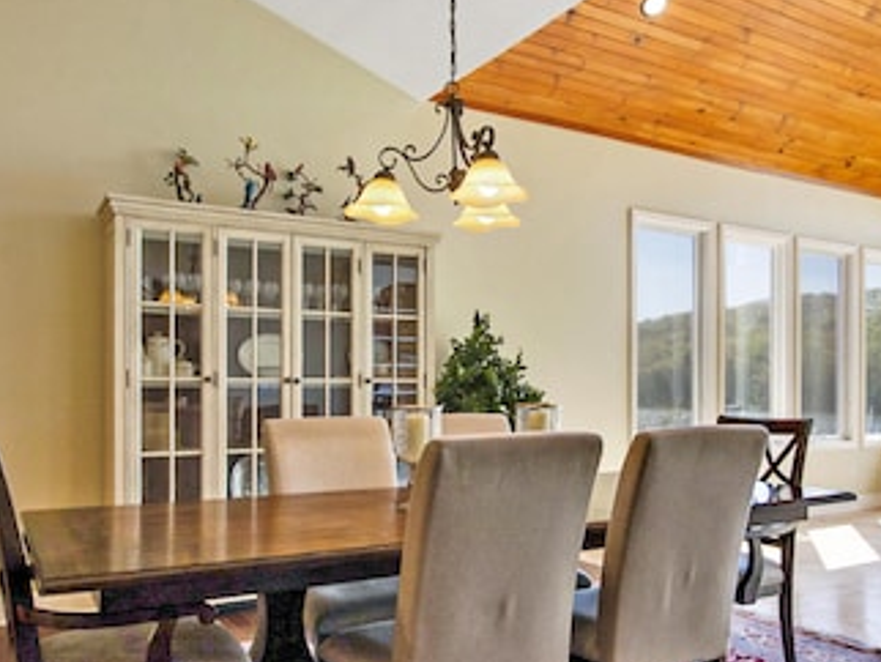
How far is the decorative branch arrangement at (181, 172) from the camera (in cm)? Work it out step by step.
Edge pixels: (180, 147), (185, 202)
True size ≈ 26.4 cm
Size in the image = √((185 − 180)² + (202 − 147)²) = 55 px
Focal length ≈ 860 px
Depth = focal length × true size ÷ size in the image = 860 × 26.4 ÷ 55 = 412.8 cm
